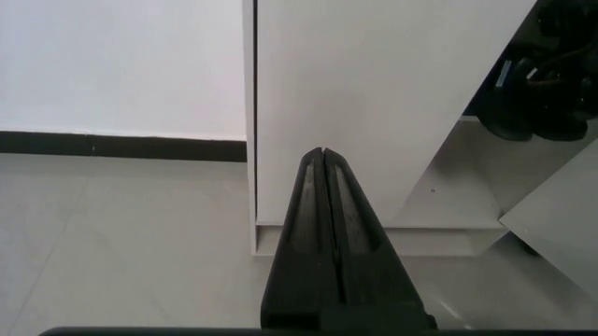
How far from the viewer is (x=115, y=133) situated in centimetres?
47.3

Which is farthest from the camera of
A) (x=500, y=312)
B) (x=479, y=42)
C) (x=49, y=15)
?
(x=500, y=312)

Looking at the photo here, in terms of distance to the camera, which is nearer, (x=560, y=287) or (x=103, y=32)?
(x=103, y=32)

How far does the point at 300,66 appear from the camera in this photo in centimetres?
20.8

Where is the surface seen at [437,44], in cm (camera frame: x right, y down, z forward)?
(9.6, -8.6, 20.1)

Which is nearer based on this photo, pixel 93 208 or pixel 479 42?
pixel 479 42

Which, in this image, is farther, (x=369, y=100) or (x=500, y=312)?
(x=500, y=312)

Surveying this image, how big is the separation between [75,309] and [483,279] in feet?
1.87

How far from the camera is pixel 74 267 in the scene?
39.9cm

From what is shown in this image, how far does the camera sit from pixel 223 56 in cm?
39.6

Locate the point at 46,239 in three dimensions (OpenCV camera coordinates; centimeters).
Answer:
(-35.1, 9.5, 41.7)

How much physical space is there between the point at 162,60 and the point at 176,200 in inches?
8.18

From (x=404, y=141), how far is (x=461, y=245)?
31.0cm

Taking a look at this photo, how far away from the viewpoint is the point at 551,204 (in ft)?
1.09

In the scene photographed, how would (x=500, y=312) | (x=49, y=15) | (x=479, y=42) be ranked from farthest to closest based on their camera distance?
(x=500, y=312)
(x=49, y=15)
(x=479, y=42)

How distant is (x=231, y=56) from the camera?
0.40 m

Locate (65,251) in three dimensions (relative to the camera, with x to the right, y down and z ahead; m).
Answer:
(-0.317, 0.110, 0.410)

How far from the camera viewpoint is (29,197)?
45.0 centimetres

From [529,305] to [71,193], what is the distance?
2.350ft

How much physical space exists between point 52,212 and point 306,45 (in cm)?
46.4

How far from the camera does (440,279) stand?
451 mm

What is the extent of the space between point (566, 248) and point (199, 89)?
49.3 centimetres

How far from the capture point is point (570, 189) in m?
0.31
